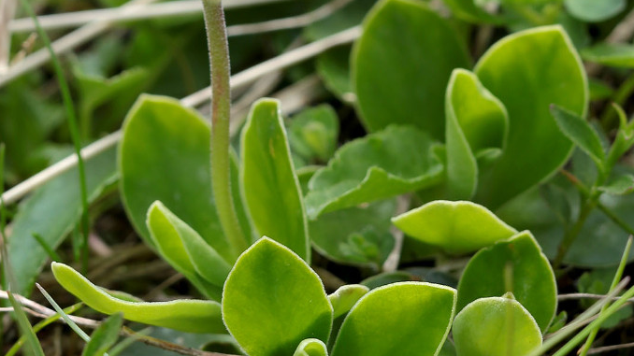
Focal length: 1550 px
[request] Edge to edge, how wide is the green leaf at pixel (527, 106) (mm)? Roughly is fine. Write numbers in words.
[reply] Thirteen millimetres
[request] how long is the clover-like leaf at pixel (375, 169) actually, not in the image
(Unit: mm) Roughly is fine. Write numbers in words.
[reply] Seventeen millimetres
[request] what depth is the hairy flower stem at pixel (221, 106) at
(Unit: mm) Roughly is fine. Write numbers in words.
[reply] One hundred seventy-two millimetres
